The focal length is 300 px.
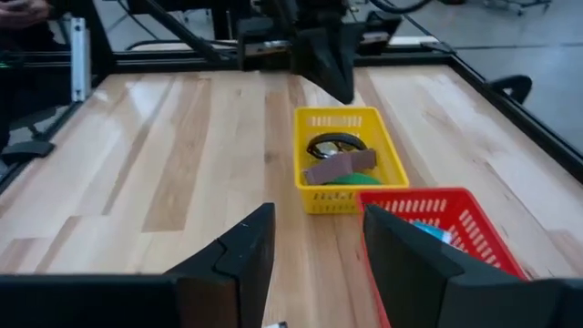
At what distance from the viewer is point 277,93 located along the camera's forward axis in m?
0.545

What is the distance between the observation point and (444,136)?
1.475 feet

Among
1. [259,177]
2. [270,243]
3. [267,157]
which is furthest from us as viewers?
[267,157]

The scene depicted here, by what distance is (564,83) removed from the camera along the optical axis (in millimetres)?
2493

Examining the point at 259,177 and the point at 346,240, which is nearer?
the point at 346,240

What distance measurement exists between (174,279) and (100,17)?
27.63 inches

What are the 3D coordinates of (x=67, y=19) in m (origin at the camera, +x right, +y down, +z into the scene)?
(-0.413, -0.268, 0.539)

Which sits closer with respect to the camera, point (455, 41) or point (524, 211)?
point (524, 211)

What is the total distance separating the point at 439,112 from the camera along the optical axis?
0.501m

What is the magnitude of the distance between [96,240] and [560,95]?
315.6 centimetres

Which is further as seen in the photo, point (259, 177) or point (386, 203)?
point (259, 177)

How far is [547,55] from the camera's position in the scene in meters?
2.950

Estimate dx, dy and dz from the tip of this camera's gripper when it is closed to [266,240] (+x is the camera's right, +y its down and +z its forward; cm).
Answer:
(-1.8, 0.3, -2.3)

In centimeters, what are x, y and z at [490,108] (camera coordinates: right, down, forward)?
(34.4, -9.7, 50.9)

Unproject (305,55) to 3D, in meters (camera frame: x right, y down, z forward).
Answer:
(0.014, -0.113, 0.303)

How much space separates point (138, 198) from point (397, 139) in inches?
14.24

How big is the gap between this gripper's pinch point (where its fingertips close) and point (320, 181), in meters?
0.204

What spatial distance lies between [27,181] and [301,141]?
35.0 cm

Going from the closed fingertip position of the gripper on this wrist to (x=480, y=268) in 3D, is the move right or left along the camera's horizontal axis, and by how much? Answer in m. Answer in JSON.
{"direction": "right", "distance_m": 0.029}

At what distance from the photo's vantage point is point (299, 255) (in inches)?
11.71

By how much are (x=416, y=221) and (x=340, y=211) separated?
3.13 inches

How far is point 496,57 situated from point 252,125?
130.86 inches

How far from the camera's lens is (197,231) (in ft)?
1.042

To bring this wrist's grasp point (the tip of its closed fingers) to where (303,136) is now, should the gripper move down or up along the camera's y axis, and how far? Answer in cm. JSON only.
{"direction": "up", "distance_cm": 5.8}

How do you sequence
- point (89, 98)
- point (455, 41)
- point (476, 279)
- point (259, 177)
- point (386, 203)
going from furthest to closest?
1. point (455, 41)
2. point (89, 98)
3. point (259, 177)
4. point (386, 203)
5. point (476, 279)

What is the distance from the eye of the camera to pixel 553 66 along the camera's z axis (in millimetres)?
2745

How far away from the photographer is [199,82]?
57.8 centimetres
